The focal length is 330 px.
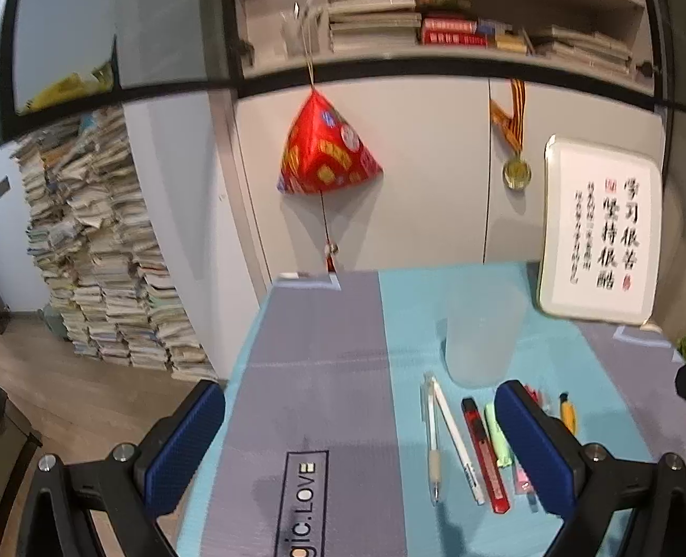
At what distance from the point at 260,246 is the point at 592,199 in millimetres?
678

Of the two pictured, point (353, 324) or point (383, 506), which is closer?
point (383, 506)

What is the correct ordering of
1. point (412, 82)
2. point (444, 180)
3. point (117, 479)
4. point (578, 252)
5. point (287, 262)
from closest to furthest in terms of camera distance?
point (117, 479)
point (578, 252)
point (412, 82)
point (444, 180)
point (287, 262)

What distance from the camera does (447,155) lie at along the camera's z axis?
1.964ft

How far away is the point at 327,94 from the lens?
55.9 centimetres

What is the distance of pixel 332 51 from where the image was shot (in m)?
0.57

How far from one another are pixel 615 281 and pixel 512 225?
1.193ft

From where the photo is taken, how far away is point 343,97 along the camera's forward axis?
0.56 meters

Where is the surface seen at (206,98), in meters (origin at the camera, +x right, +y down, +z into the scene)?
(-0.267, -0.349, 0.515)

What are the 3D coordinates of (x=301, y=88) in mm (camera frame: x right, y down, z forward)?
(-87, -377, 557)

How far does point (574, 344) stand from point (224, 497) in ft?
1.36

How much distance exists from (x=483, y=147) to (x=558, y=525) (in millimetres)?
642

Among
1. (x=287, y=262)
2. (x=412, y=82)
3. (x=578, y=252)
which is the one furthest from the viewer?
(x=287, y=262)

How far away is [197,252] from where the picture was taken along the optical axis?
703 millimetres

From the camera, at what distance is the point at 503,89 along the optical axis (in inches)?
20.02

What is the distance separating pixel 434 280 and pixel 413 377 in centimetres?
19.5

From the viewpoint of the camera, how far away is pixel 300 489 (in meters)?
0.23

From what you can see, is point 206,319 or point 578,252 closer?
point 578,252

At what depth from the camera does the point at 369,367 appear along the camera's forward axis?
344mm

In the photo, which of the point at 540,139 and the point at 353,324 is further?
the point at 540,139

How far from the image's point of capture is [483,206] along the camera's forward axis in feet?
2.12

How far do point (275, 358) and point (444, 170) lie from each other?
19.45 inches

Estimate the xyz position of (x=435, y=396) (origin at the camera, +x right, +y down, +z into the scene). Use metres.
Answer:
(0.091, 0.117, 0.296)
